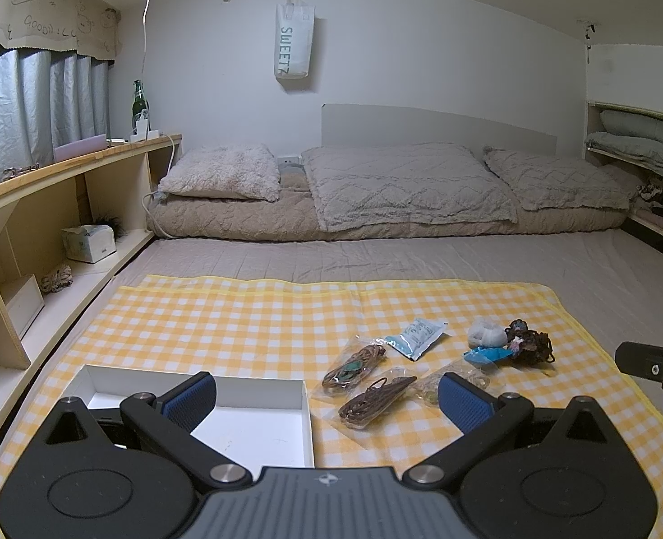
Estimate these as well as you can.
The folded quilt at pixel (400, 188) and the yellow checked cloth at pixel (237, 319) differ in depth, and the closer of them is the yellow checked cloth.
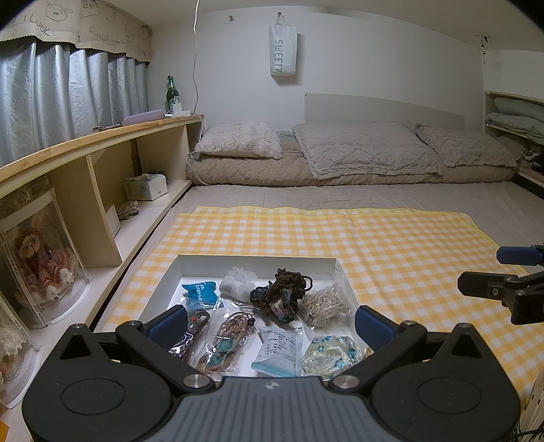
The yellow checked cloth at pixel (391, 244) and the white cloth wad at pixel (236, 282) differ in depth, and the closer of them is the white cloth wad.
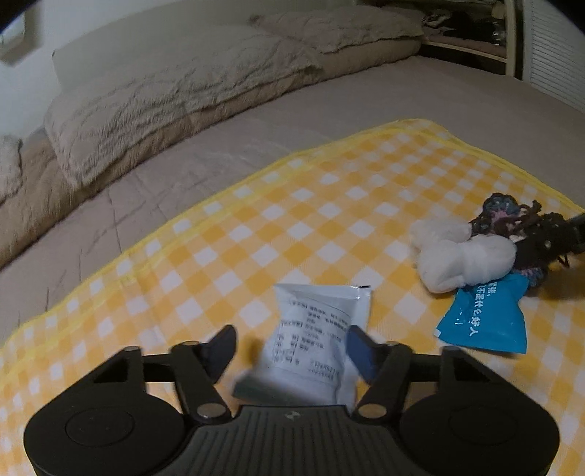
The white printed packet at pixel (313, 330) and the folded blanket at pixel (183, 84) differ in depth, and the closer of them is the white printed packet.
